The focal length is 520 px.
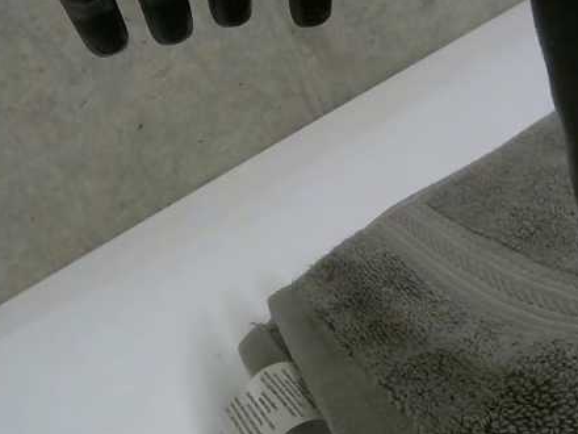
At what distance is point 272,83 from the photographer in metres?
0.66

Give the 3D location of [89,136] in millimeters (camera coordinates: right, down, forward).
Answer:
(-229, -94, 606)

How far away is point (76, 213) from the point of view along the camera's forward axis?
623 mm

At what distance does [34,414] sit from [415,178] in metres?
0.30

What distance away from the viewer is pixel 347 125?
591 millimetres

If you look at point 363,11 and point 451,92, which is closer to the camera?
point 451,92

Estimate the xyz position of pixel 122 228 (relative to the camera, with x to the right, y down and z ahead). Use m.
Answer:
(-0.200, 0.013, 0.641)

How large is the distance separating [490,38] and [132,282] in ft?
1.70

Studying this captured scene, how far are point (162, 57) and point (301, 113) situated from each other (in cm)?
18.6

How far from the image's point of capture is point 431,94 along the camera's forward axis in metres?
0.55

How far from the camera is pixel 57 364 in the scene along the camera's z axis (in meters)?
0.39

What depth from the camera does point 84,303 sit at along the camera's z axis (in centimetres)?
47.6

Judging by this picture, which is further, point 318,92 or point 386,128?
point 318,92

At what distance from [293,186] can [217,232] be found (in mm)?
83

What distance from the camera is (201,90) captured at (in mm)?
631

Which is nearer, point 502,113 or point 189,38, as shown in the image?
point 502,113

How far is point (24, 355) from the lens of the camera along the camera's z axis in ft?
1.42
